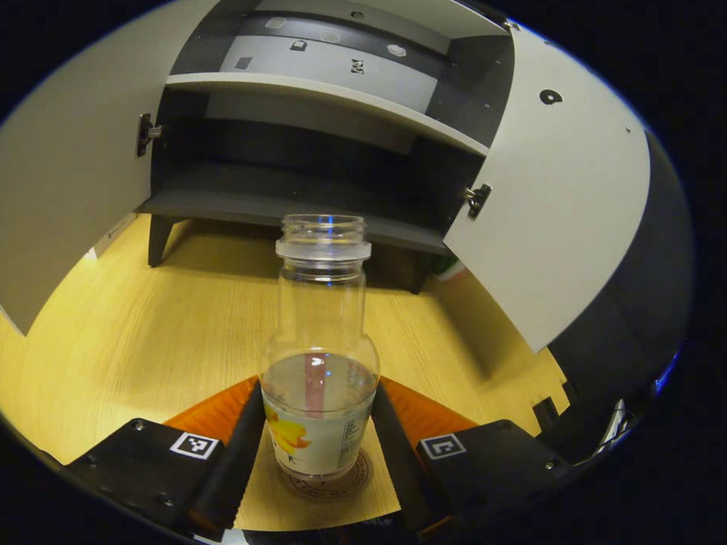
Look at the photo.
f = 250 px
<question>From this vantage point, how far off is the point at (322,250)? (in centimetres)</question>
<answer>9.0</answer>
<question>what depth is the point at (130,282) at
(in centimetres)</question>
<answer>21.8</answer>
<question>What depth does the camera see the point at (137,314) at? (in centimetres)</question>
<answer>19.2</answer>
<question>How do the point at (351,183) and the point at (108,240) compare, which is closer to the camera?</question>
<answer>point at (108,240)</answer>
